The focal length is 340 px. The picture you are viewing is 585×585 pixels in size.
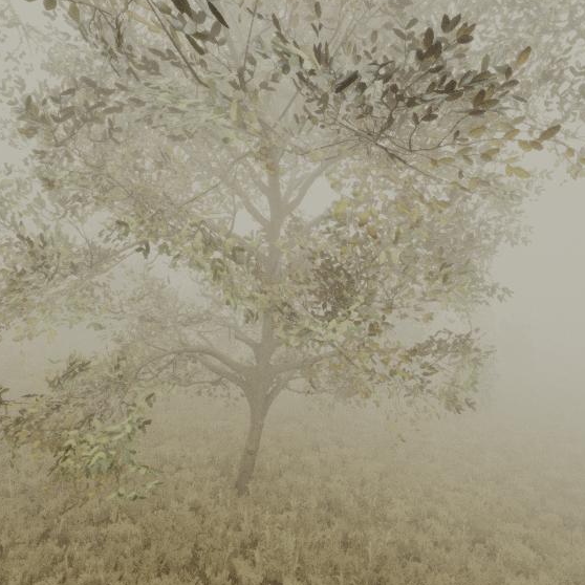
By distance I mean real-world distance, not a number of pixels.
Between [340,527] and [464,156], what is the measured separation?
28.8 feet

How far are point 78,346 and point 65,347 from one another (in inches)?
65.5

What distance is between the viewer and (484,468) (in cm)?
1166

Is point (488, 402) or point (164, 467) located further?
point (488, 402)

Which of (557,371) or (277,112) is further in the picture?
(557,371)

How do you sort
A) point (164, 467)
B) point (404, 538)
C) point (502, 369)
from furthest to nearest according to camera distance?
1. point (502, 369)
2. point (164, 467)
3. point (404, 538)

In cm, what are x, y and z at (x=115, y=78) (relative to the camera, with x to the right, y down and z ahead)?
(-270, -327, 487)

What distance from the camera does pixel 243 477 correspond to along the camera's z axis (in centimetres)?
910

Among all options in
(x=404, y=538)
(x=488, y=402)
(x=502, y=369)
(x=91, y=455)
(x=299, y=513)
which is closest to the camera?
(x=91, y=455)

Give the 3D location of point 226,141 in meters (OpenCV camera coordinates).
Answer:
(-0.61, -1.40, 3.01)

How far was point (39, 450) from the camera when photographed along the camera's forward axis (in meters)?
9.79

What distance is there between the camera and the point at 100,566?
21.0ft

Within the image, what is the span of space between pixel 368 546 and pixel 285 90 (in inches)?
468

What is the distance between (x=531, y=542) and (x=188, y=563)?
28.8 feet

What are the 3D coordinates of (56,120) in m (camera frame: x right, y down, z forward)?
(-3.02, -2.20, 4.07)

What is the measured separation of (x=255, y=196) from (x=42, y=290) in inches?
259

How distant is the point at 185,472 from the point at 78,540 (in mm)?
2687

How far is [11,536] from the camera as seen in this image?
6.70 metres

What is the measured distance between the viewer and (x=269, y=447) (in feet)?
39.5

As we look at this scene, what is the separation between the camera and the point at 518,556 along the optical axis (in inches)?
321

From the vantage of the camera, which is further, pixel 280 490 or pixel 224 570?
pixel 280 490

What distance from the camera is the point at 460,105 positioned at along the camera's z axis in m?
5.93

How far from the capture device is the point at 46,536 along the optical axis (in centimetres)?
719
